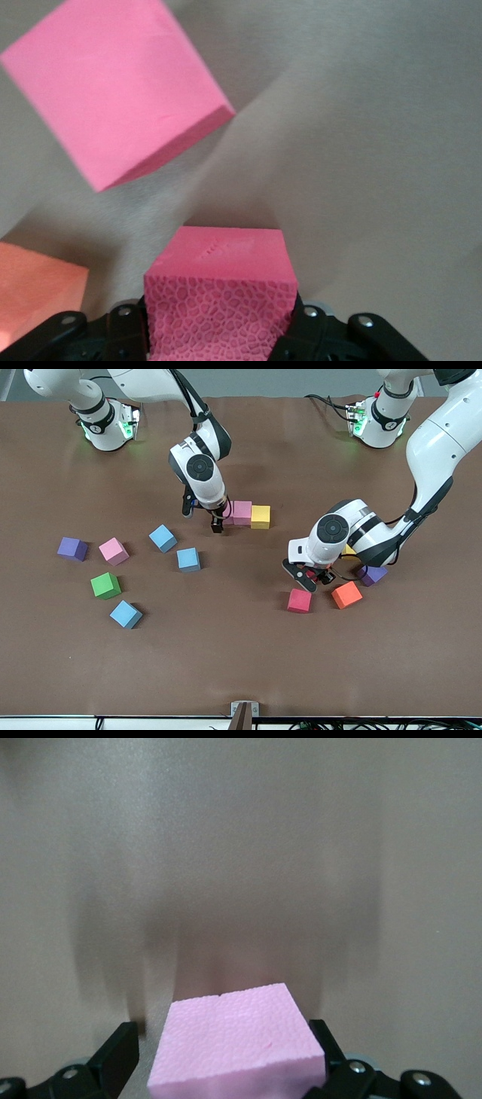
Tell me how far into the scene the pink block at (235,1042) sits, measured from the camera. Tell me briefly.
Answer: 112 mm from the camera.
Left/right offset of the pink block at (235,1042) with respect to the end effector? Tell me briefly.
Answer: Roughly 7 mm right for the pink block at (235,1042).
